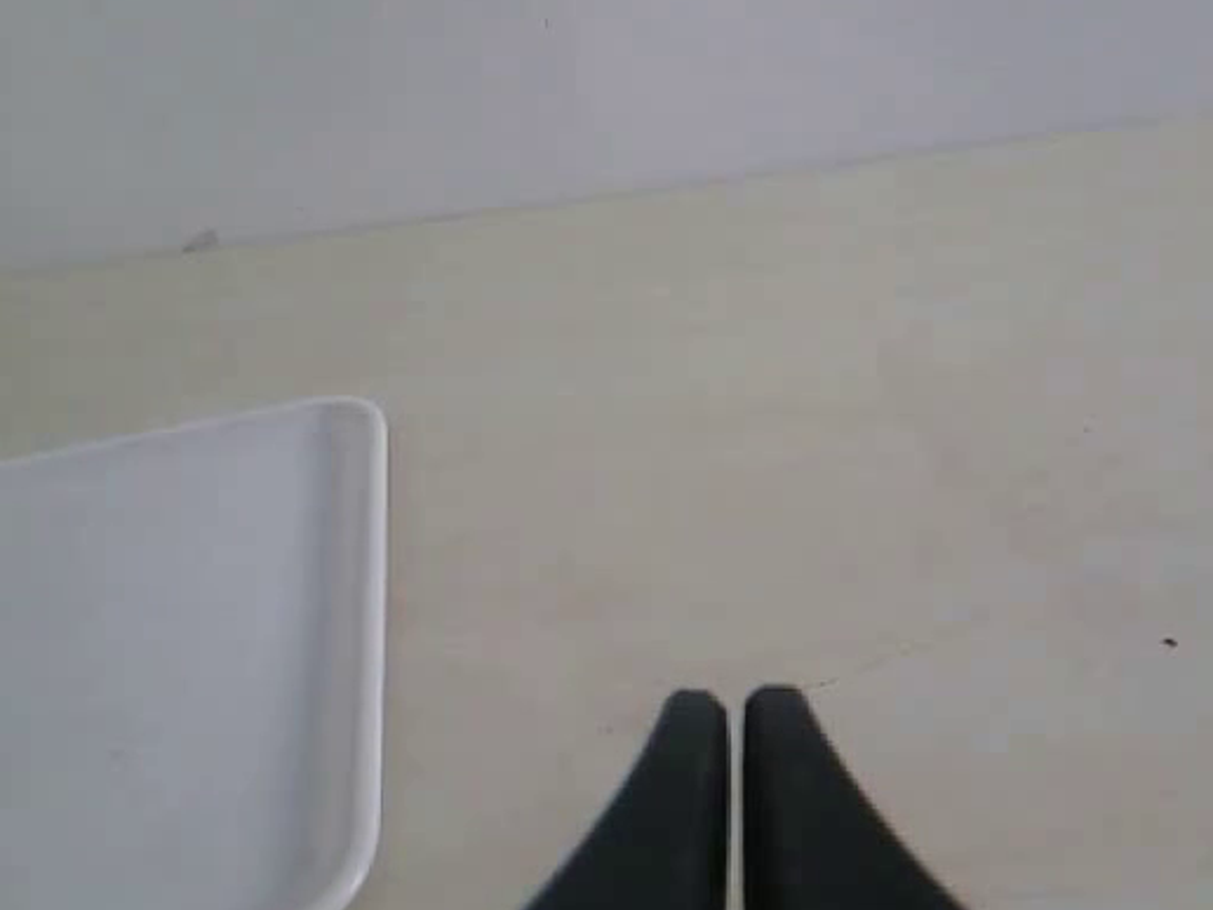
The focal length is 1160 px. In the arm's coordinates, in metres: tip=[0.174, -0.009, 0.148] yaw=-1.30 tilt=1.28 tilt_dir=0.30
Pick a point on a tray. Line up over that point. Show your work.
Tray: at (161, 676)
Spot straight below the gripper: below the image
Offset right in the image: about -0.196 m
Offset up in the image: about 0.176 m
Image right, in the arm's axes = (cos(yaw), sin(yaw)) = (cos(-1.30), sin(-1.30)) = (0.267, -0.964)
Image up, in the arm's axes = (-sin(yaw), cos(yaw)) = (0.964, 0.267)
Move = offset right * image right + offset up * image up = -0.196 * (0.267, -0.964) + 0.176 * (0.964, 0.267) = (0.117, 0.236) m
New position = tip + move = (0.174, -0.009) + (0.117, 0.236) = (0.291, 0.227) m
Distance to move = sqrt(0.117^2 + 0.236^2) = 0.263 m
Lined up to begin with (within 0.02 m)? 0.263 >= 0.02, so no
